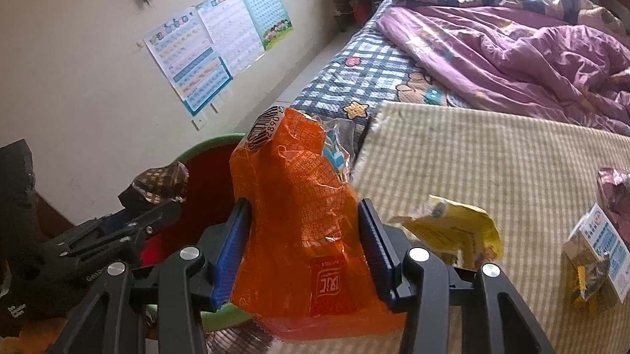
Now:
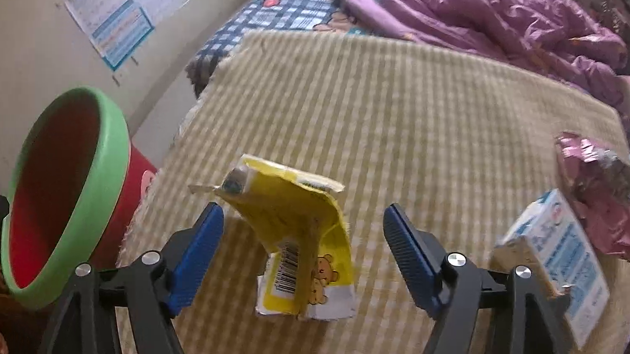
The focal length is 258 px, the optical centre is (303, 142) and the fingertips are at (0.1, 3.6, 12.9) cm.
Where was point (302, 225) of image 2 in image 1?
[462, 239]
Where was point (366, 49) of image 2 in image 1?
[476, 120]
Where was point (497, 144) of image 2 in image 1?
[561, 181]
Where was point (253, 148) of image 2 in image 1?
[416, 193]
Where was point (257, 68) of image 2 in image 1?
[402, 134]
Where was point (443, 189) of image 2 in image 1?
[532, 212]
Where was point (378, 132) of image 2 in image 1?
[492, 179]
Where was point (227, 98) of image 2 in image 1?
[386, 156]
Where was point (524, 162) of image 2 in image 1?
[577, 192]
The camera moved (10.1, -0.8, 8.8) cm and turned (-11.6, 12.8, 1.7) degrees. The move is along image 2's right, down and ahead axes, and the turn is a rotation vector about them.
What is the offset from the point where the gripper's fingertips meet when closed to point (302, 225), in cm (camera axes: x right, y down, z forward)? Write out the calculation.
In image 1: (462, 239)
Lens distortion: too large to triangulate
Depth ≈ 12.5 cm
Right of the camera ≈ -0.1 cm
Down from the camera ≈ 4.2 cm
Offset = (right, down, depth) - fingertips = (-0.1, 4.2, 12.5) - (0.1, 3.6, 12.9) = (-0.2, 0.6, -0.4) cm
If I closed now, would that point be between the fingertips? yes
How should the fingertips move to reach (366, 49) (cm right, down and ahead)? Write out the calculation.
In image 1: (476, 120)
Lens distortion: too large to triangulate
Depth ≈ 23.5 cm
Right of the camera ≈ 6.2 cm
Down from the camera ≈ -9.1 cm
Offset = (right, down, depth) - fingertips = (6.2, -9.1, 23.5) - (0.1, 3.6, 12.9) = (6.1, -12.7, 10.6) cm
If I closed now, would that point be between the fingertips? no
